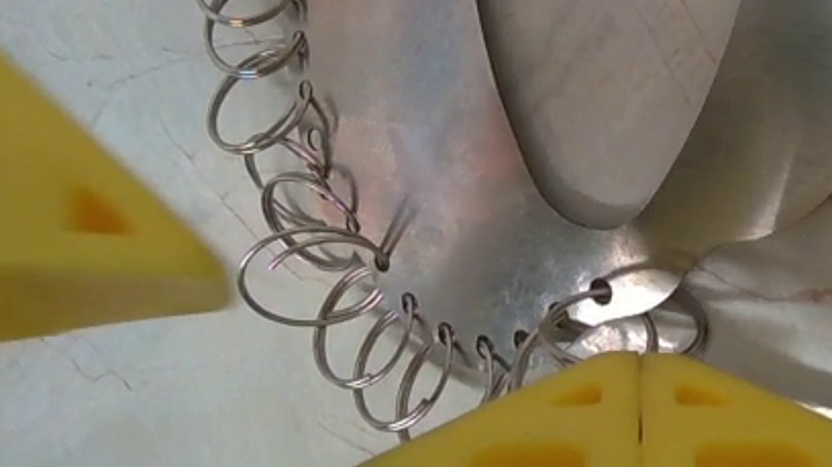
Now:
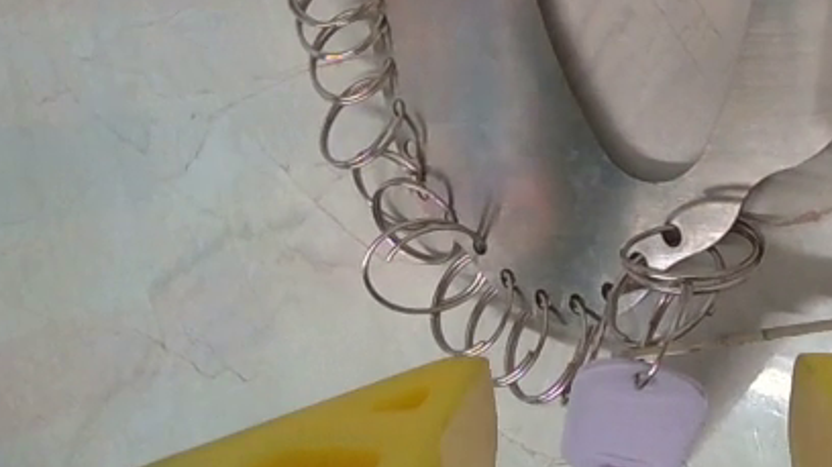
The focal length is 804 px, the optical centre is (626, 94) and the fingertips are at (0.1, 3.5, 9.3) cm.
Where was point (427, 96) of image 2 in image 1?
[339, 82]
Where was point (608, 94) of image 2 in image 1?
[571, 118]
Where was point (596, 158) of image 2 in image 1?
[521, 187]
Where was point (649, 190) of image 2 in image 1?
[578, 235]
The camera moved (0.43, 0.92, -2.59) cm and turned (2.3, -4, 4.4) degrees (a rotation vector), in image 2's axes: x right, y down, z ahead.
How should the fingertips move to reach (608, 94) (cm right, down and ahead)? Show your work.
Match in image 1: (571, 118)
Lens distortion: small
Without the rotation = (571, 118) rotated by (-2.3, 4, -4.4) degrees = (630, 152)
Parallax in y = 152 - 94 = 58 px
Pixels from centre = 152 - 94 = 58 px
Depth = (focal length * move down - pixels from centre * move ahead) / parallax = (804 * 0.92 - 58 * (-2.59)) / 58 = (739.68 - (-150.22)) / 58 = 889.9 / 58 = 15.3 cm
Right of the camera = (x - centre x) * depth / focal length = (608 - 626) * 15.3 / 804 = -0.3 cm
Down from the camera = (y - centre y) * depth / focal length = (94 - 94) * 15.3 / 804 = 0.0 cm
Offset = (right, down, depth) - fingertips = (-0.3, 0.0, 15.3) - (0.1, 3.5, 9.3) = (-0.4, -3.5, 6.0) cm
If I closed now, would that point be between the fingertips? no
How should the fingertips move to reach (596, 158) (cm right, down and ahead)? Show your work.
Match in image 1: (521, 187)
Lens distortion: small
Without the rotation = (521, 187) rotated by (-2.3, 4, -4.4) degrees = (586, 225)
Parallax in y = 225 - 158 = 67 px
Pixels from centre = 225 - 94 = 131 px
Depth = (focal length * move down - pixels from centre * move ahead) / parallax = (804 * 0.92 - 131 * (-2.59)) / 67 = (739.68 - (-339.29)) / 67 = 1078.97 / 67 = 16.1 cm
Right of the camera = (x - centre x) * depth / focal length = (596 - 626) * 16.1 / 804 = -0.6 cm
Down from the camera = (y - centre y) * depth / focal length = (158 - 94) * 16.1 / 804 = 1.3 cm
Offset = (right, down, depth) - fingertips = (-0.6, 1.3, 16.1) - (0.1, 3.5, 9.3) = (-0.7, -2.2, 6.8) cm
If I closed now, would that point be between the fingertips? no
